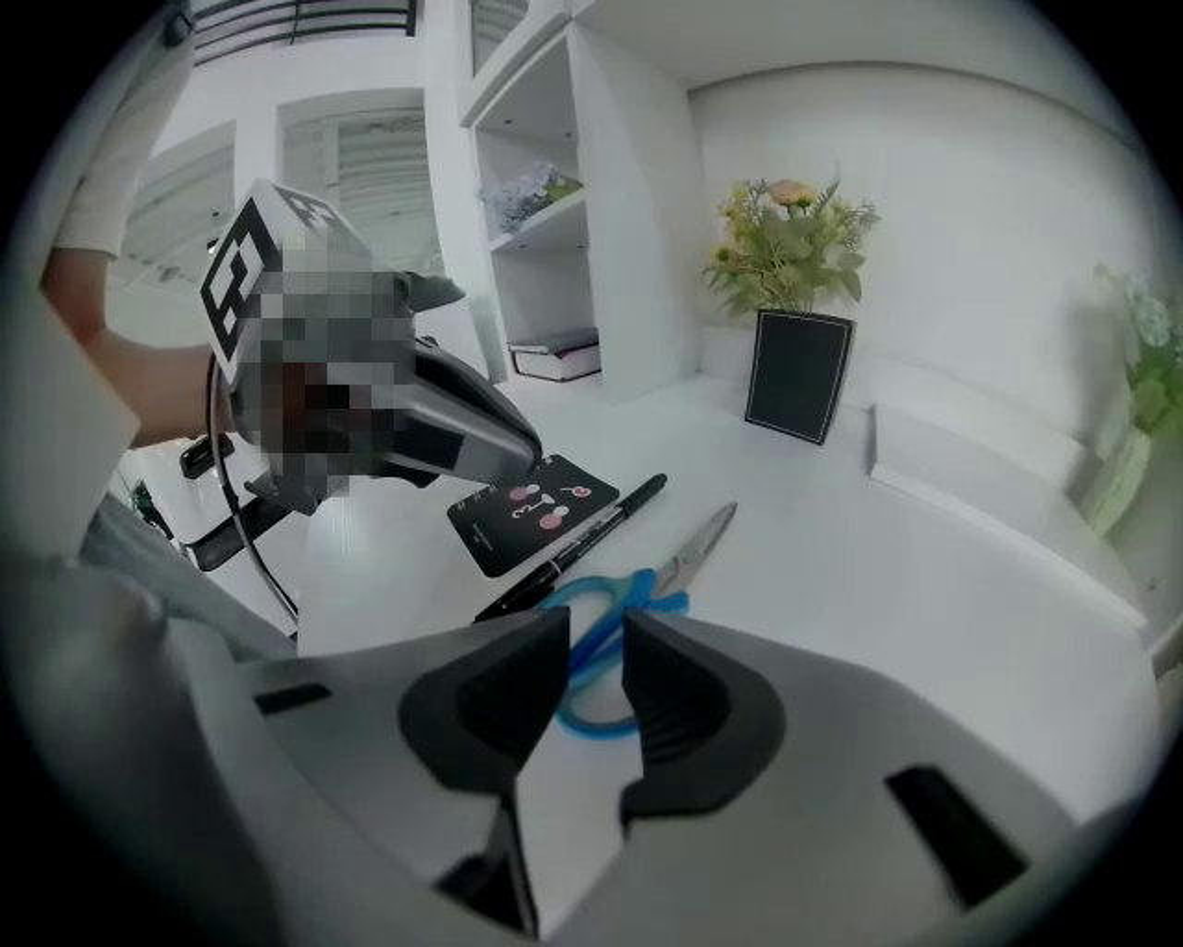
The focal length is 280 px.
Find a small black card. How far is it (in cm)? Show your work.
Location: (531, 513)
Opposite edges: (466, 548), (583, 471)
Size in the image = √((583 - 466)² + (548 - 471)²) = 140 px
Physical size ≈ 9.8 cm
Depth = focal length · physical size / size in the image = 280 · 9.8 / 140 = 19.6 cm
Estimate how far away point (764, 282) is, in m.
0.257
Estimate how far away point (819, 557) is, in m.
0.133
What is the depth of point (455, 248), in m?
0.997
